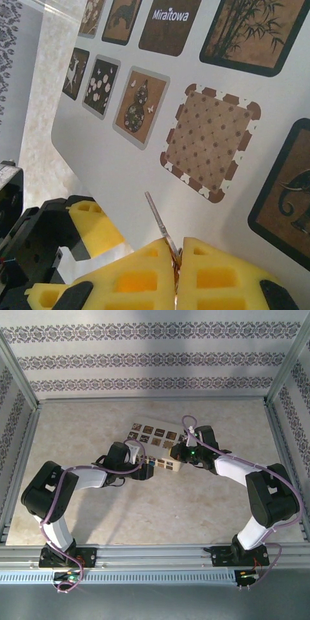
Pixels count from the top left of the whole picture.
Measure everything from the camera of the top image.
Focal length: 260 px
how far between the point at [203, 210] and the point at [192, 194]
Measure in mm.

8 mm.

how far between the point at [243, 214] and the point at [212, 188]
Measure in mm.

15 mm.

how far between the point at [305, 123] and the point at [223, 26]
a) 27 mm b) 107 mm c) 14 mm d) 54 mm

d

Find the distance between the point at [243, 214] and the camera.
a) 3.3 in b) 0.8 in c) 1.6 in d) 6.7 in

a

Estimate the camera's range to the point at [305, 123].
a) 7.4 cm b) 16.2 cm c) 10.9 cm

a

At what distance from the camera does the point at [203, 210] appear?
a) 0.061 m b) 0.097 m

b

